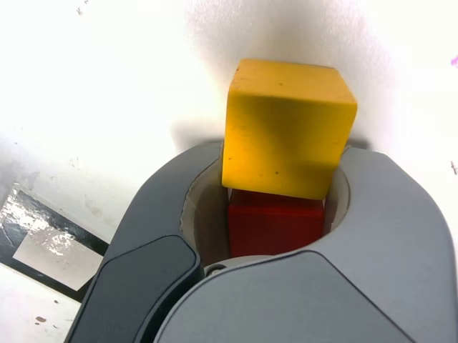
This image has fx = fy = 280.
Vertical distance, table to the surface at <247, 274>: 0.089 metres
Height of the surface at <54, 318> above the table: 0.000 metres
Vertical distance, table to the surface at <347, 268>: 0.086 metres
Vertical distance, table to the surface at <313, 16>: 0.000 metres
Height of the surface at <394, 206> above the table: 0.065 metres
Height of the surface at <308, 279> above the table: 0.089 metres
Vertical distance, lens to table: 0.125 metres
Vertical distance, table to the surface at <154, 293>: 0.092 metres
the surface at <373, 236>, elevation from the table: 0.077 metres
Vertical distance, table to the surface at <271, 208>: 0.041 metres
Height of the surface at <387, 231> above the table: 0.075 metres
